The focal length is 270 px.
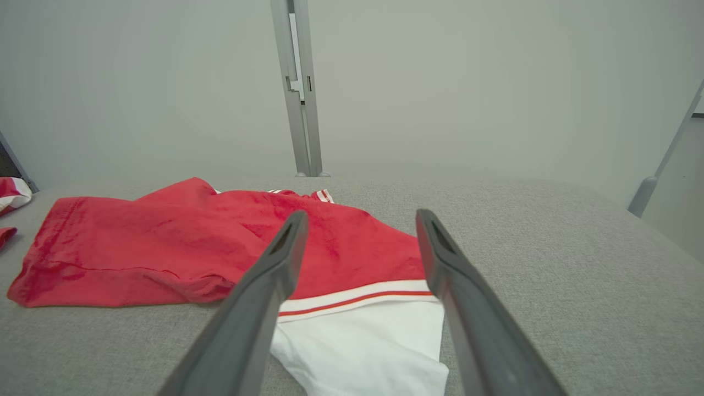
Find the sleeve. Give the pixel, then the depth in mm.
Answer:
[363,336], 200 mm

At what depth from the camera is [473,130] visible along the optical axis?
711mm

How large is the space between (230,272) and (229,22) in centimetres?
64.3

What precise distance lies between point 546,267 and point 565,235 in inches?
3.08

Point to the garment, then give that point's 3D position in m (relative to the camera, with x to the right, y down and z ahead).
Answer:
[181,247], at (-0.165, 0.049, 0.262)

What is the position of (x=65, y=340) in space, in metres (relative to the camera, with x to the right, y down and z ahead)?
(-0.243, 0.121, 0.217)

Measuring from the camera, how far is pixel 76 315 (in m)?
0.236

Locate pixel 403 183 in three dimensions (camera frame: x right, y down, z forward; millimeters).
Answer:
(86, -22, 445)

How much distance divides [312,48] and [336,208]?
0.502 m

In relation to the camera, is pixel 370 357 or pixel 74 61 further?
pixel 74 61

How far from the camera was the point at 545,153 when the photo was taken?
72.9 cm

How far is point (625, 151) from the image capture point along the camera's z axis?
709mm

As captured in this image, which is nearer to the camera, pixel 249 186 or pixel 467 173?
pixel 249 186

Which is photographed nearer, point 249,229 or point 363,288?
point 363,288

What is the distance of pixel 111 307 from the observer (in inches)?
9.52

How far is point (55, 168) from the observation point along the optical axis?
2.788 ft

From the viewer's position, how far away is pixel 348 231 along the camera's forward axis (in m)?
0.284

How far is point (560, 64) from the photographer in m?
0.620

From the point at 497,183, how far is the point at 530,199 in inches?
2.29
